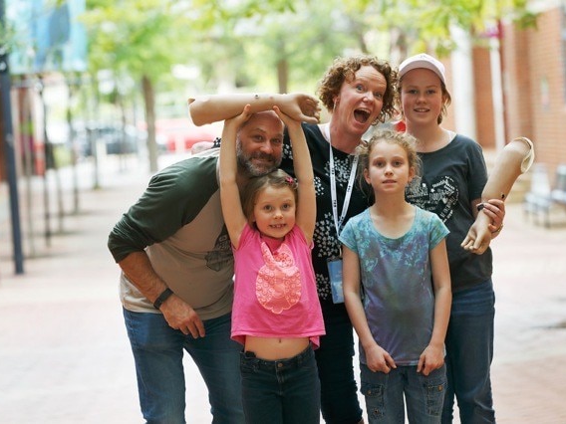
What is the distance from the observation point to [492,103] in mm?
29134

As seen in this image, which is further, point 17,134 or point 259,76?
point 259,76

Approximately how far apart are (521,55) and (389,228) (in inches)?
694

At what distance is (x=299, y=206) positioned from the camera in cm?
427

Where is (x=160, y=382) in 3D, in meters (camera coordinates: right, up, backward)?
(-0.49, -0.69, -4.50)

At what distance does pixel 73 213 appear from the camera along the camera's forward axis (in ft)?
77.9

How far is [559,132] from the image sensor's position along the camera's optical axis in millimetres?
18983

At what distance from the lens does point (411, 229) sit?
4.38 metres

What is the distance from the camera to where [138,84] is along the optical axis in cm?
4098

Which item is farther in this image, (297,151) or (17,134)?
(17,134)

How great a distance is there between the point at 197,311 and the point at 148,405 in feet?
1.42

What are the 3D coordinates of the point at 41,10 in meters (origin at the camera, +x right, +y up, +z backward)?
(-3.15, 2.63, -14.62)

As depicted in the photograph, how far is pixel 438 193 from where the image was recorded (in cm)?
459

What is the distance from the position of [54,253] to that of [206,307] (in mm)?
13152

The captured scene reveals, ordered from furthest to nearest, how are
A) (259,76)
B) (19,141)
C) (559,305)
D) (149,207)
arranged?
(259,76), (19,141), (559,305), (149,207)

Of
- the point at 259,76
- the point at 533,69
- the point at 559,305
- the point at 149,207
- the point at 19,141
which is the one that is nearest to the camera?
the point at 149,207

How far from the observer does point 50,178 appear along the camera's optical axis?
38589mm

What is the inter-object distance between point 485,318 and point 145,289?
142 cm

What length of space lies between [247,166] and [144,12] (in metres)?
21.0

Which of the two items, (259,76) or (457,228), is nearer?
(457,228)

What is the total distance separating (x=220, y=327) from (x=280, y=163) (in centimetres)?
72

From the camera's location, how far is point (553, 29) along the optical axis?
19186 mm

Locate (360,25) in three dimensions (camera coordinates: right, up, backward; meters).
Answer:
(1.85, 4.48, -26.83)
